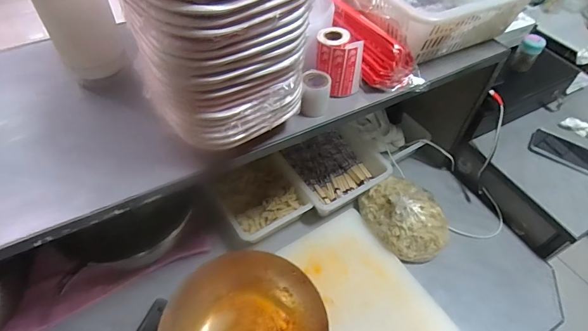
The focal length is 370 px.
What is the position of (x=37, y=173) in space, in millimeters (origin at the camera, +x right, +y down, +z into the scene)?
(-348, 11, 499)

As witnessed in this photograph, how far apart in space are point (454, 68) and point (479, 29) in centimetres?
7.2

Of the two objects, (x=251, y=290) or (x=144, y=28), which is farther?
(x=251, y=290)

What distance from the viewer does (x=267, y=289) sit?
557 millimetres

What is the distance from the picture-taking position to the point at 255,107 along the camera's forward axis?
0.427 meters

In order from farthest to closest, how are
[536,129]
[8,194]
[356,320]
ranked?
[536,129], [356,320], [8,194]

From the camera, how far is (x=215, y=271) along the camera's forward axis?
21.27 inches

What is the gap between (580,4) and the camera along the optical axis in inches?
55.91

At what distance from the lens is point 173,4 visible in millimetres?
301

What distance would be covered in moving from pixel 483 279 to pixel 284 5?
2.232ft

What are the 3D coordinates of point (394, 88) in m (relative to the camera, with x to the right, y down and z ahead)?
(0.158, -0.121, 0.579)

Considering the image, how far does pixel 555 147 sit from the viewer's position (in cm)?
84.2

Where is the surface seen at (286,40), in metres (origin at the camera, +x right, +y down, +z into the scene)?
(-0.008, -0.130, 0.385)

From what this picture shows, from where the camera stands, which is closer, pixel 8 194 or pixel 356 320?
pixel 8 194

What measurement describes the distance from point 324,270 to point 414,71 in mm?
402

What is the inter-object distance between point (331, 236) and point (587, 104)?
73.6 centimetres

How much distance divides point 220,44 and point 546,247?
0.794 m

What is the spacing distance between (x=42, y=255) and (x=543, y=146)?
42.21 inches

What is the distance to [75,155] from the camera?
1.748ft

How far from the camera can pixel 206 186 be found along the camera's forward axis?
28.77 inches

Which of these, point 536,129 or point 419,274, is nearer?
point 419,274

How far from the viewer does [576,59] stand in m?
1.373

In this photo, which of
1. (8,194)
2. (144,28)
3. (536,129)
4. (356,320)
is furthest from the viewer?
(536,129)
